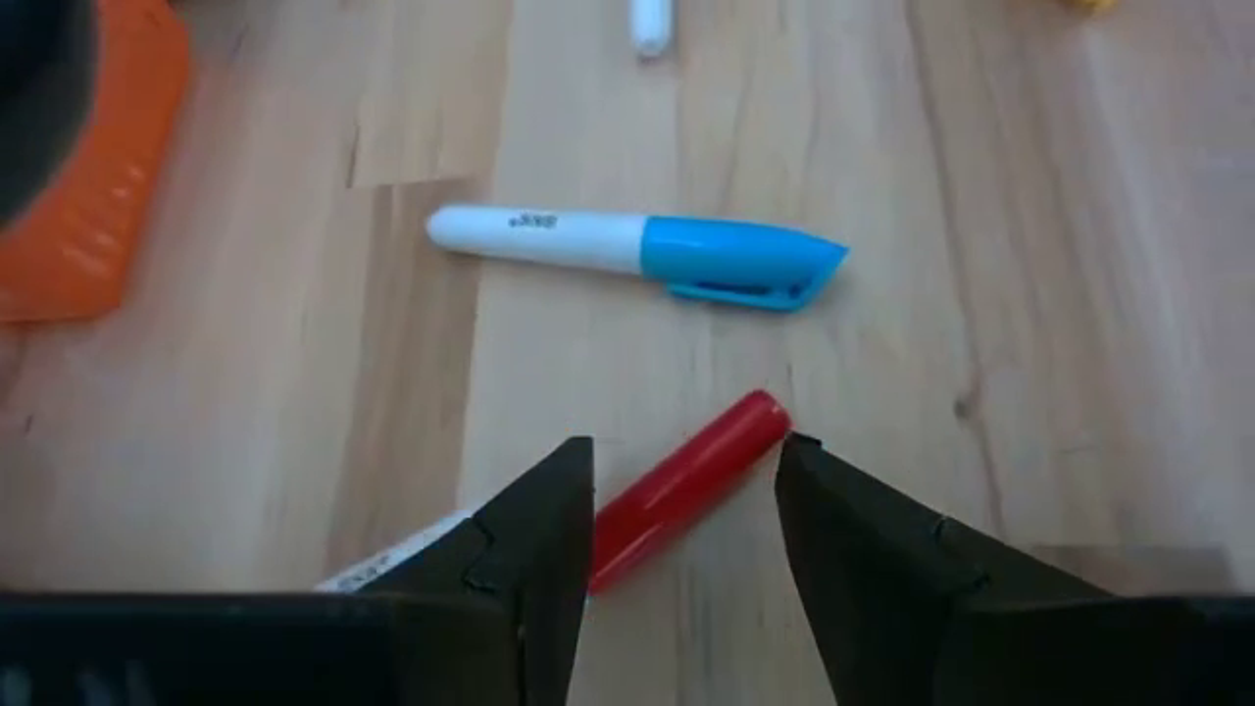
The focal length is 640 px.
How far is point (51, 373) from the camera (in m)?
0.157
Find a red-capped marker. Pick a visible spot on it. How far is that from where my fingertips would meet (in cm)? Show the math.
Where the fingertips would meet: pixel (690, 469), depth: about 11.0 cm
Red-capped marker: pixel (687, 479), depth: about 11.4 cm
Ahead = object depth - fingertip depth = 11.4 - 11.0 = 0.4 cm
Right of the fingertips: about 0.0 cm
Down from the fingertips: about 0.3 cm
Straight-line distance = sqrt(ahead^2 + right^2 + down^2) = sqrt(0.4^2 + 0.0^2 + 0.3^2) = 0.5 cm
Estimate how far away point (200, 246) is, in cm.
16.1
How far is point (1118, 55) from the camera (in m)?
0.131
